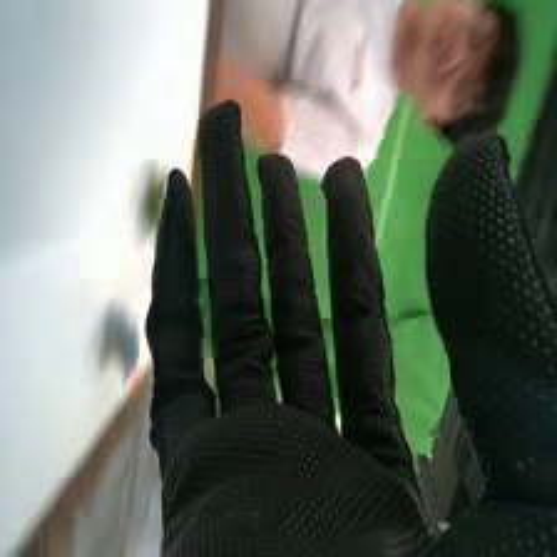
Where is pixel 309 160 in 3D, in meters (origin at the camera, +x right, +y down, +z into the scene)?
(0.072, -0.167, 0.718)

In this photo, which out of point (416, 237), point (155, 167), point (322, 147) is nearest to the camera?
point (155, 167)

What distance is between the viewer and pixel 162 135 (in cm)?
29.1

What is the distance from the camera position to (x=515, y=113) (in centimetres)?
122.4

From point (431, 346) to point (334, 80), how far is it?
3.432ft

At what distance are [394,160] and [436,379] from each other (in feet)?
2.16

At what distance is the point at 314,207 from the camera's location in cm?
120.7

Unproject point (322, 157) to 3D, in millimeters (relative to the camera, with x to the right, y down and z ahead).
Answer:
(105, -171, 722)

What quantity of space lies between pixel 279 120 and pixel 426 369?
1.15 m

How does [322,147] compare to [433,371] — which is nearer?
[322,147]

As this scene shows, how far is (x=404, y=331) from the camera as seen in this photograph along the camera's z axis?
1388mm

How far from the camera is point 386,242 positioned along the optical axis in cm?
134.1

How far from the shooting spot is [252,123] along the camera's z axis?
0.63 metres

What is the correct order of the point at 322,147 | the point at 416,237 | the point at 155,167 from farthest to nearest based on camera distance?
1. the point at 416,237
2. the point at 322,147
3. the point at 155,167

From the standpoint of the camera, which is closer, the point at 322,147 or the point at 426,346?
the point at 322,147

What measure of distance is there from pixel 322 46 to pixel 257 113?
0.18m

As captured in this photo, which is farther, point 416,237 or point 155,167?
point 416,237

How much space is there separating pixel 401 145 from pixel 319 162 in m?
0.73

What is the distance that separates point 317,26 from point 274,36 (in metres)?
0.10

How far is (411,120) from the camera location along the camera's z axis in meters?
1.25

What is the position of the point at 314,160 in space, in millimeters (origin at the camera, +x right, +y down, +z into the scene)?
(85, -168, 721)

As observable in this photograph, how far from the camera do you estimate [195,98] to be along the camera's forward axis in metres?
0.35

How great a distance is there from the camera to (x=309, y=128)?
0.69 metres
